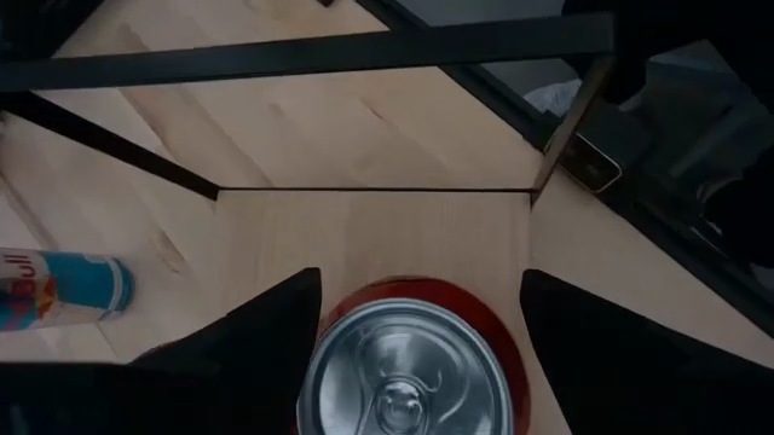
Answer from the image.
As the camera sees it, on which side, right or left, is the blue slim can at (63, 288) free to be touched without a sideways swipe also catching the silver can lid at (406, 378)?
left
If a pan meant to centre the blue slim can at (63, 288) went the wrong way, which edge of the view would the blue slim can at (63, 288) drift toward, left or right?
left
Pulled directly away from the camera, would the silver can lid at (406, 378) lead the way ahead of the blue slim can at (63, 288)?
no
